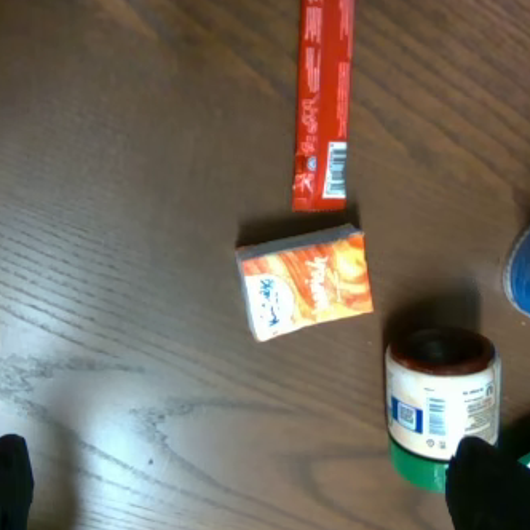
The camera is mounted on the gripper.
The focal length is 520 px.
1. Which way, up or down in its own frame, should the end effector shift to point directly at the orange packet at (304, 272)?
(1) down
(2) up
(1)
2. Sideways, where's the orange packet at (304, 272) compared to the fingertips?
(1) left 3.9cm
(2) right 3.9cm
(2)
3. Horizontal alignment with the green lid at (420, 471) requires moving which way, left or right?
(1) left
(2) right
(2)
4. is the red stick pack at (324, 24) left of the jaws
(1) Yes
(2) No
(2)
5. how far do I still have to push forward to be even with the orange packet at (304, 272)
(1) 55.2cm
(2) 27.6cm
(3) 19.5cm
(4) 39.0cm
(3)
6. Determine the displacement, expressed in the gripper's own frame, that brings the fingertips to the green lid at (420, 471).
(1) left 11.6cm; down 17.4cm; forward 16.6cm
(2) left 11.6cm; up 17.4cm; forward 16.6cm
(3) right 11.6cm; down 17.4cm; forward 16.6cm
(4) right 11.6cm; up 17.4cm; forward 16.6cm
(3)
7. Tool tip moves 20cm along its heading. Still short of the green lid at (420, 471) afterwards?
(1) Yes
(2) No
(2)
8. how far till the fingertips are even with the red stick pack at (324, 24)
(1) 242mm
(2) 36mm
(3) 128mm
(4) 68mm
(1)
